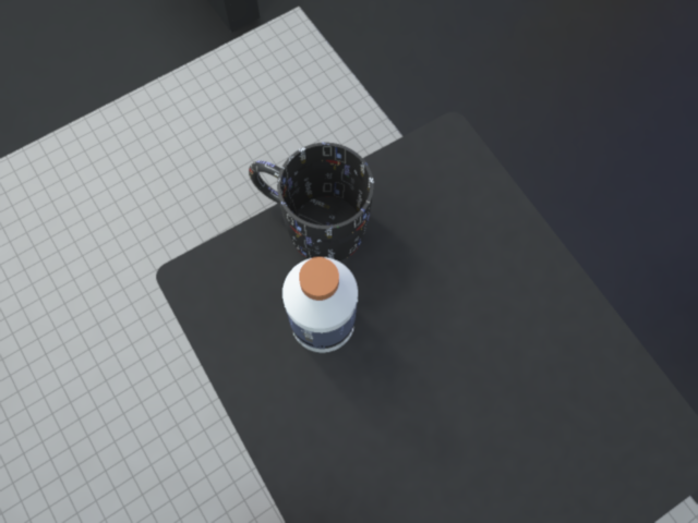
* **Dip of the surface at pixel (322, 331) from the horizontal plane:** 88°
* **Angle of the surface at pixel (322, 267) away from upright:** 90°
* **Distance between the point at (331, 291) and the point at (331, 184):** 17.7 centimeters
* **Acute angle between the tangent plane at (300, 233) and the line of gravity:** 1°
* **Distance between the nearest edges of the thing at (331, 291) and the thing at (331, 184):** 2.4 centimeters
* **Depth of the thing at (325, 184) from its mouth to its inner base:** 9.3 centimeters
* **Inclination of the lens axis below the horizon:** 70°
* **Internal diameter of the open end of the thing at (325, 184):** 7.6 centimeters
